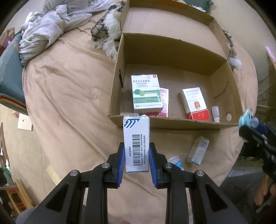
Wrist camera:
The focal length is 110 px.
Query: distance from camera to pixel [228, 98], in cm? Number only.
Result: 20
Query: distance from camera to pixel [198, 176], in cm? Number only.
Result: 6
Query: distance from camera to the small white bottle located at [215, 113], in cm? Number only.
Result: 23
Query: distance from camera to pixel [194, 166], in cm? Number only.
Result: 22
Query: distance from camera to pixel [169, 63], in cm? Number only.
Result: 25
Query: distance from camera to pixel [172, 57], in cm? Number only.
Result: 23
